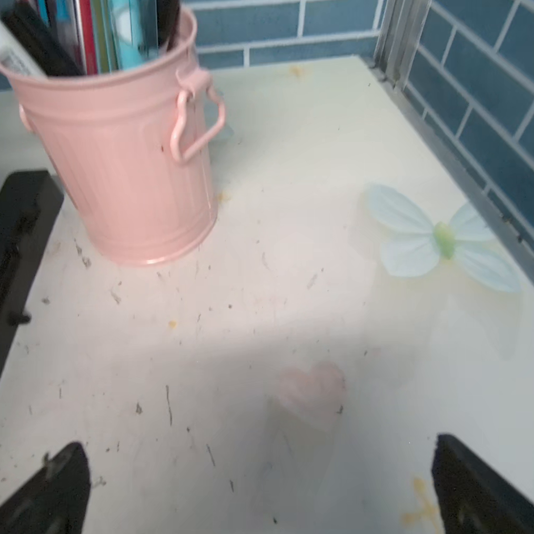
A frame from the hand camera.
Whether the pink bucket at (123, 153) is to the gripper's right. No
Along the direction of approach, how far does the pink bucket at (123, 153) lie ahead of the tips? ~11.0 centimetres
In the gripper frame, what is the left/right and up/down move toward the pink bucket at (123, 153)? 6.3 centimetres to the left; 5.0 centimetres up
